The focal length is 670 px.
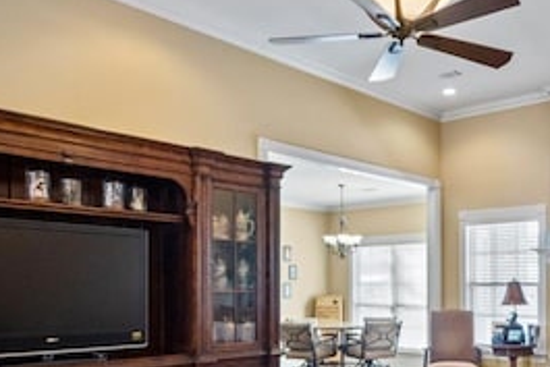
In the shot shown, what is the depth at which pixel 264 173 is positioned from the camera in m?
5.11

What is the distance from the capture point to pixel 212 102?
210 inches

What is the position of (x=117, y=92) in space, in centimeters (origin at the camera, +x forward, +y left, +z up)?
(482, 98, 57)

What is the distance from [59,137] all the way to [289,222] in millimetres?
7969

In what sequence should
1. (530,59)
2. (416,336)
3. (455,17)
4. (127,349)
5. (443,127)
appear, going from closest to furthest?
(455,17)
(127,349)
(530,59)
(443,127)
(416,336)

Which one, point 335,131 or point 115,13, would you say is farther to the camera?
point 335,131

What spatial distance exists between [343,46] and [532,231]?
2.80 m

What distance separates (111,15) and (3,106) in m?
0.98

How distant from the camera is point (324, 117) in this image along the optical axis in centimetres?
613

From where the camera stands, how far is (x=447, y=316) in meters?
6.60

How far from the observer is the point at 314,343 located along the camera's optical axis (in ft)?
29.7

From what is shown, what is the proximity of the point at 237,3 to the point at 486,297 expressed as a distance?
400cm

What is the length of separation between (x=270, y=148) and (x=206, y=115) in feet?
2.01

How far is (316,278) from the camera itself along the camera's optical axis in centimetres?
1223

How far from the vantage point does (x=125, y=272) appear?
4561 mm

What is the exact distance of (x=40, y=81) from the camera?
4498mm

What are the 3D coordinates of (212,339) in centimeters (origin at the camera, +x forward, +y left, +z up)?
(459, 40, -106)

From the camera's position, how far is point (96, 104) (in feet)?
15.4

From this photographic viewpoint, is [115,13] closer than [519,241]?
Yes

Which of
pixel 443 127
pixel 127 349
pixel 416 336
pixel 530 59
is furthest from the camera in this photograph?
pixel 416 336

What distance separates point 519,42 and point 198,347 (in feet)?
11.4

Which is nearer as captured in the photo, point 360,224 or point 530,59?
point 530,59

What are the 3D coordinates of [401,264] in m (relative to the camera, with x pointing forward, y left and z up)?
(11.09, -2.14, -1.37)
